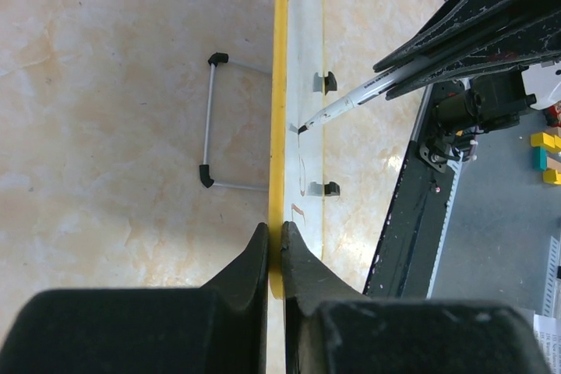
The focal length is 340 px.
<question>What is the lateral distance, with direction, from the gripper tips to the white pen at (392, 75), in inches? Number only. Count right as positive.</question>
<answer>2.5</answer>
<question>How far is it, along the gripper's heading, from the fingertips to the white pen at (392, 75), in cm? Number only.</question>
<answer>8.4</answer>
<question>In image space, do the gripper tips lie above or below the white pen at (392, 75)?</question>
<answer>below</answer>
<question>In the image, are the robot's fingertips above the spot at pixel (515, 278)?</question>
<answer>yes</answer>
